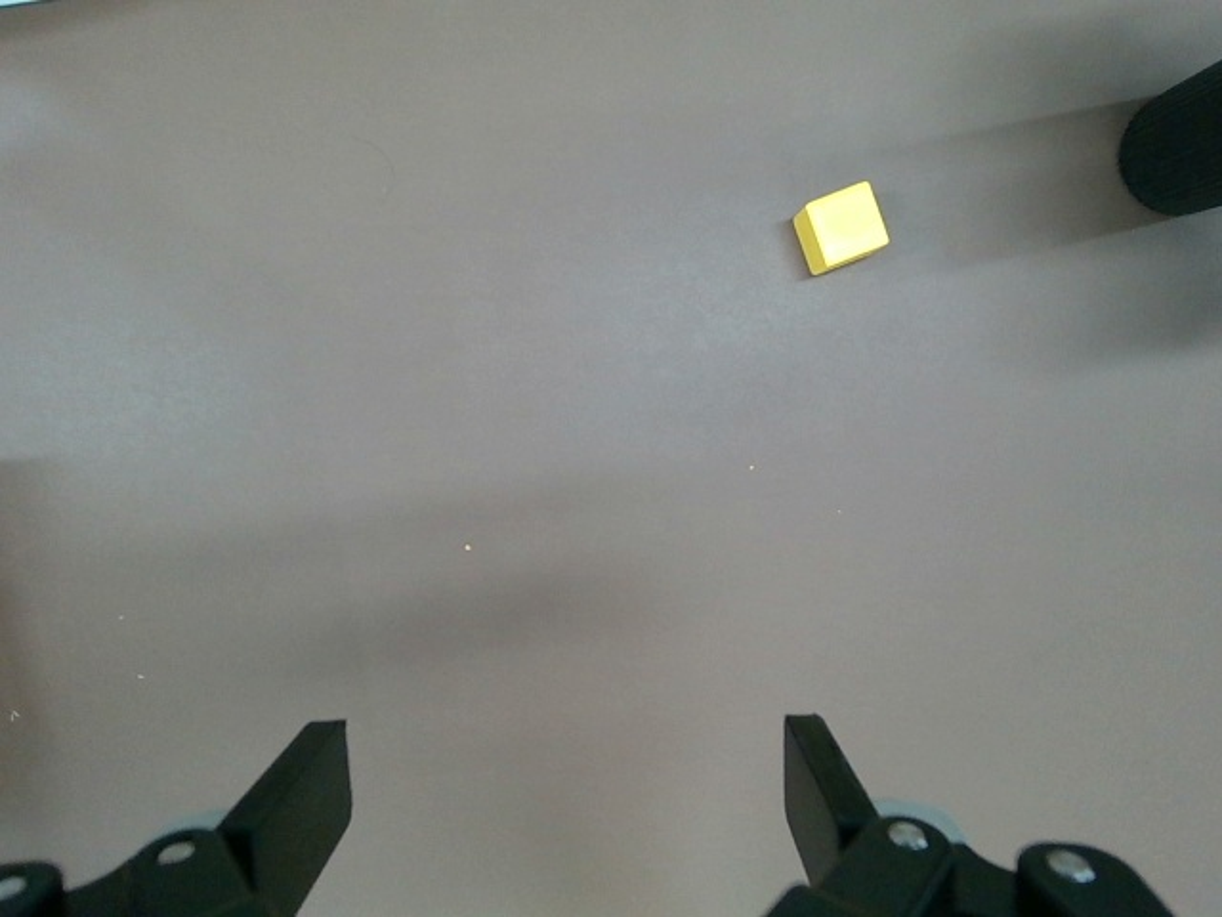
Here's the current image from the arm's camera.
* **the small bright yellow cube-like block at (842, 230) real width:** 6cm
